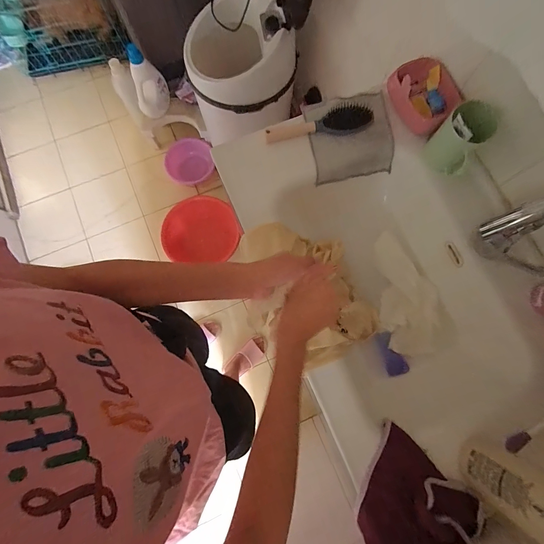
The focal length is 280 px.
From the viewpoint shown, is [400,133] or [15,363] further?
[400,133]

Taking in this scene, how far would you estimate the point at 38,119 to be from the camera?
1484mm

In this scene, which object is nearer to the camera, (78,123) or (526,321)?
(526,321)

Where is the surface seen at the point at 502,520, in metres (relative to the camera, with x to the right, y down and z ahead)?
(0.358, 0.386, 0.439)

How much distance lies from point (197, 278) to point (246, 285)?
0.064m

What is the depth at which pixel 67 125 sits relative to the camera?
149.3 cm

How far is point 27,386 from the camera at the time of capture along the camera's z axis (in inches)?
7.42

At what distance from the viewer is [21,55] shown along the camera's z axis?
146.3cm

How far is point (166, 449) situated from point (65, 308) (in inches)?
6.16

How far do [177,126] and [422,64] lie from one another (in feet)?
3.852

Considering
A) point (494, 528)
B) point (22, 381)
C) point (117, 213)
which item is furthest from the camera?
point (117, 213)

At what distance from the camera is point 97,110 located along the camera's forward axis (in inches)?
59.43

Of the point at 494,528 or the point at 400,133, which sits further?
the point at 400,133

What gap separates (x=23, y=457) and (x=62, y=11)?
2.015 meters

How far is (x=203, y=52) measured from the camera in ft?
3.411

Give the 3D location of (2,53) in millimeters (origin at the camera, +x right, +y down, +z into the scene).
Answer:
(-1406, -1139, 1470)

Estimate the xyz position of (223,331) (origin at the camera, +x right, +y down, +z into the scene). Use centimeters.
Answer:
(-22.3, 27.5, 130.8)

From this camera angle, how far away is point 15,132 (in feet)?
4.786

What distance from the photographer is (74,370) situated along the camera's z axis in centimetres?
22.3

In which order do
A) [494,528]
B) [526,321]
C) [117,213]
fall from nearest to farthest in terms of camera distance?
[494,528] < [526,321] < [117,213]

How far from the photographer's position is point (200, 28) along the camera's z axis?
98.8 cm

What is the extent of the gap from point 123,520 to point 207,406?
5.81 inches

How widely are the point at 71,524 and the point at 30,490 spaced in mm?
31
